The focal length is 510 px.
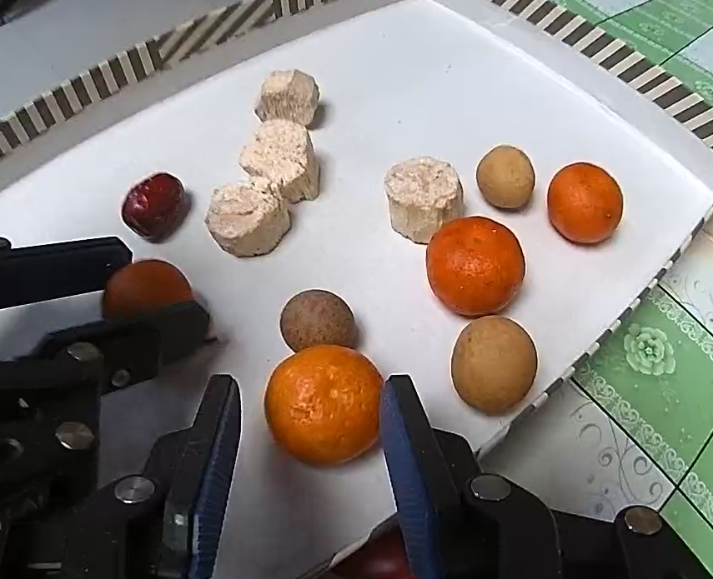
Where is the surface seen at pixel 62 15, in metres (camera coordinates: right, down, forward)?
(-1.691, -1.612, 2.341)

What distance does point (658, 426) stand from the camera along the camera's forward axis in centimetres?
14.9

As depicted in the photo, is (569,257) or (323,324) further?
(569,257)

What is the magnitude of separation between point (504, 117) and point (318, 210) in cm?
10.5

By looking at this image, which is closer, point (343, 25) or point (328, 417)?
point (328, 417)

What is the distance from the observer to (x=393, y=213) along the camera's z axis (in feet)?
0.622

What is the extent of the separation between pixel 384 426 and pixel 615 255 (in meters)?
0.126

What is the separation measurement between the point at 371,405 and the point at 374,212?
0.090 meters

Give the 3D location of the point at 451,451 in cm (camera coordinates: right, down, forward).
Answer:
(1.9, 3.1, 9.5)

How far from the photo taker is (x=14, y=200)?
208 mm

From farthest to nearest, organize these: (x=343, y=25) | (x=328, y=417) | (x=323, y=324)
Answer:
1. (x=343, y=25)
2. (x=323, y=324)
3. (x=328, y=417)

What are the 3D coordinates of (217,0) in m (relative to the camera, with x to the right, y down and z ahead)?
(-0.645, -1.396, 2.132)

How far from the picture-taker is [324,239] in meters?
0.193

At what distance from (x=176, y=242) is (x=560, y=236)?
15.2cm

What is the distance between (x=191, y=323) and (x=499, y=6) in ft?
0.801

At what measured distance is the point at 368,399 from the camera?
0.436 ft

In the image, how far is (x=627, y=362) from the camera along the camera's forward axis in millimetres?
164

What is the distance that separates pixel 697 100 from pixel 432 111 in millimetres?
132

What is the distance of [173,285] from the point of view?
0.157m

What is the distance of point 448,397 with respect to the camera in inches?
6.17

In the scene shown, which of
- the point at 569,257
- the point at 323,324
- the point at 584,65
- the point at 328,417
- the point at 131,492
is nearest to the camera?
the point at 131,492

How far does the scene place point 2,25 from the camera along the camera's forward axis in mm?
2463

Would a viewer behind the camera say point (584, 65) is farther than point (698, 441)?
Yes
